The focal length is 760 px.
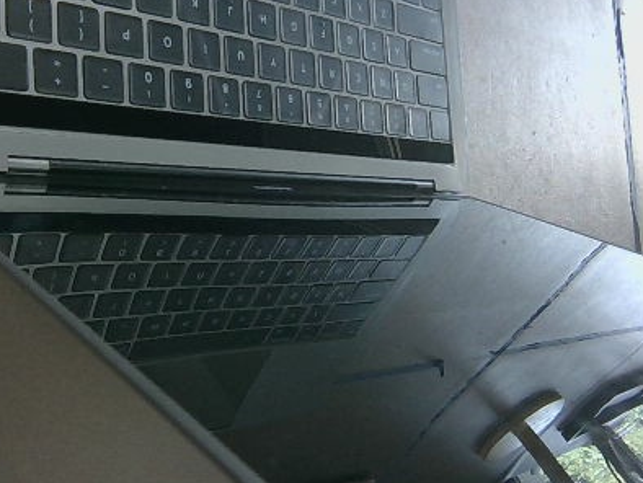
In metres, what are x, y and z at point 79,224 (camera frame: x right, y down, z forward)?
(-0.071, -0.005, 0.218)

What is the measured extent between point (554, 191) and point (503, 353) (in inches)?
14.01

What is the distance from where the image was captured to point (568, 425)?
6.29 inches

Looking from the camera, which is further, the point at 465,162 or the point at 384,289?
the point at 465,162

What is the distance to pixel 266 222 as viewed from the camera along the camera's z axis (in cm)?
28.5

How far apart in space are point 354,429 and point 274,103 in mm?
225

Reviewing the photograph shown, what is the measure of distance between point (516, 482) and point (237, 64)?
9.15 inches

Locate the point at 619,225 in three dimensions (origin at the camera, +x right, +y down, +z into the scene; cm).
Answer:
(22.6, -1.2, 59.8)

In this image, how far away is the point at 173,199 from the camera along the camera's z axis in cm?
28.1

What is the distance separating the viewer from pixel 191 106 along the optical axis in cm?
30.2

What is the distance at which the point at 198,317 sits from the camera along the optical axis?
0.552 feet

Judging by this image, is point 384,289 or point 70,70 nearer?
point 384,289

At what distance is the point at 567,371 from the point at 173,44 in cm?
19.3

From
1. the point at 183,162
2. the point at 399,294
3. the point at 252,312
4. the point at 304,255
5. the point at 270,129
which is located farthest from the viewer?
the point at 270,129

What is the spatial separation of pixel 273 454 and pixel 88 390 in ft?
0.580

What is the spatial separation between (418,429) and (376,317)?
2.37 inches

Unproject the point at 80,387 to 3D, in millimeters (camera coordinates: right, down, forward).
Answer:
(-87, 53, 271)

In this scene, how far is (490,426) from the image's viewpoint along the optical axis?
6.03 inches

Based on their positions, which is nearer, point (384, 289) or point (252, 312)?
point (252, 312)

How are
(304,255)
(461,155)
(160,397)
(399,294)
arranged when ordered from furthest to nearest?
(461,155)
(304,255)
(399,294)
(160,397)

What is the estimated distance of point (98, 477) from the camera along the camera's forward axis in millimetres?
274

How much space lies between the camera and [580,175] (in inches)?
21.96

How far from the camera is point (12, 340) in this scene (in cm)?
25.3
